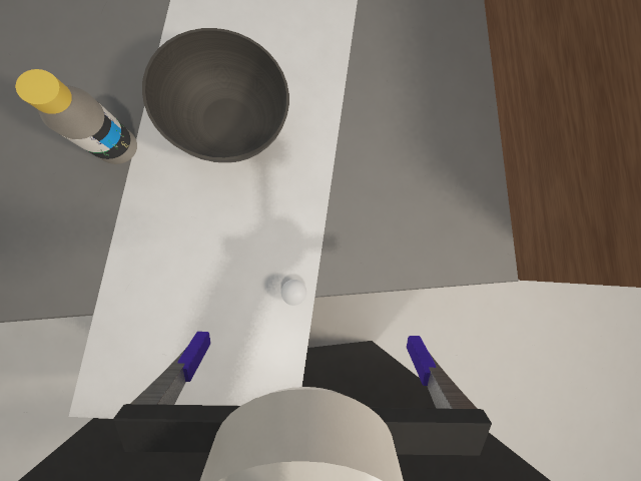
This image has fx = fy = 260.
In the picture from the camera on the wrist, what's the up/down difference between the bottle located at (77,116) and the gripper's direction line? In the tool frame, the up-or-down offset from the tool line to the bottle located at (77,116) is 12.0 cm up.
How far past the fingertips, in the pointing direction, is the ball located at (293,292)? Projected onto the approach axis, the distance from the fingertips to the ball located at (293,292) comes to 14.8 cm.
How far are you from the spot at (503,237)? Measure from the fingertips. Right now, the spot at (503,237) is 38.1 cm from the gripper tips.
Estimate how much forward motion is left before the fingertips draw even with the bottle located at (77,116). The approach-axis offset between the TCP and the bottle located at (77,116) is 14.6 cm.
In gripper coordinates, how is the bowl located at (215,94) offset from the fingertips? Measured from the fingertips in the gripper frame, the bowl located at (215,94) lies 12.5 cm left, 15.7 cm up and 26.5 cm forward.
